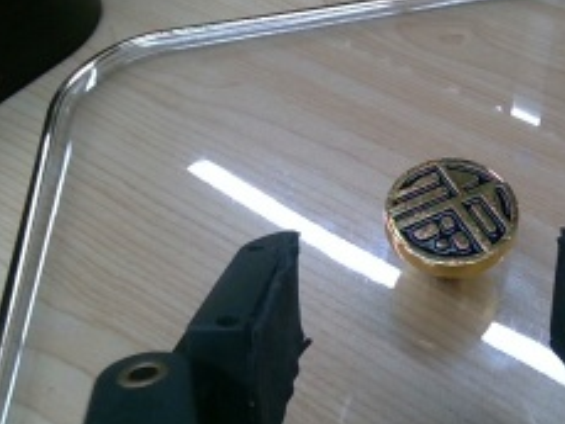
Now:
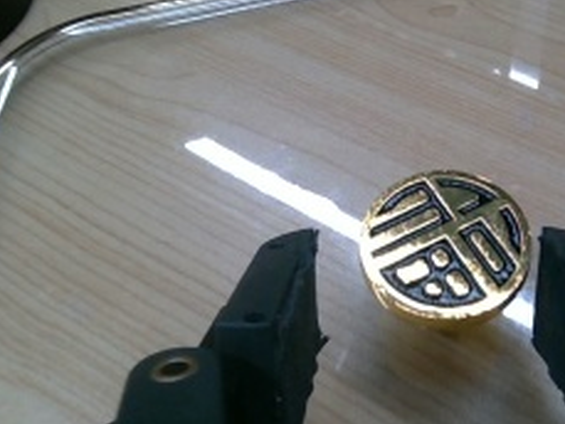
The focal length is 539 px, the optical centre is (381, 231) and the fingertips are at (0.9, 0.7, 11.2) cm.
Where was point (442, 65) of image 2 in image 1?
[452, 83]
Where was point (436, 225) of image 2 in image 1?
[445, 198]
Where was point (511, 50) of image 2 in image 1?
[510, 73]
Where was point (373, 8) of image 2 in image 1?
[393, 35]
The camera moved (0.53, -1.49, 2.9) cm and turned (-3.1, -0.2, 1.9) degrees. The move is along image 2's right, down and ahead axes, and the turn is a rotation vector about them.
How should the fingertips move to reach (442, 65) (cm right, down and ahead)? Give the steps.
Same point in image 1: (452, 83)
Lens distortion: small
Without the rotation = (452, 83) rotated by (3.1, 0.2, -1.9) degrees = (450, 49)
Disparity in y = 49 - 65 = -16 px
Pixels from centre = 49 - 231 = -182 px
Depth = (focal length × move down - pixels from centre × move ahead) / disparity = (539 × (-1.49) - (-182) × 2.9) / (-16) = (-803.11 - (-527.8)) / (-16) = -275.31 / (-16) = 17.2 cm
Right of the camera = (x - centre x) × depth / focal length = (442 - 381) × 17.2 / 539 = 1.9 cm
Down from the camera = (y - centre y) × depth / focal length = (65 - 231) × 17.2 / 539 = -5.3 cm
Offset = (right, down, depth) - fingertips = (1.9, -5.3, 17.2) - (0.9, 0.7, 11.2) = (1.0, -6.0, 6.0) cm
Is that point where the fingertips would close? no
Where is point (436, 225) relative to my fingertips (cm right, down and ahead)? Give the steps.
Same point in image 1: (445, 198)
Lens distortion: small
Without the rotation = (445, 198) rotated by (3.1, 0.2, -1.9) degrees = (446, 166)
Disparity in y = 166 - 225 = -59 px
Pixels from centre = 166 - 231 = -65 px
Depth = (focal length × move down - pixels from centre × move ahead) / disparity = (539 × (-1.49) - (-65) × 2.9) / (-59) = (-803.11 - (-188.5)) / (-59) = -614.61 / (-59) = 10.4 cm
Right of the camera = (x - centre x) × depth / focal length = (436 - 381) × 10.4 / 539 = 1.1 cm
Down from the camera = (y - centre y) × depth / focal length = (225 - 231) × 10.4 / 539 = -0.1 cm
Offset = (right, down, depth) - fingertips = (1.1, -0.1, 10.4) - (0.9, 0.7, 11.2) = (0.2, -0.8, -0.8) cm
Is that point where the fingertips would close? yes
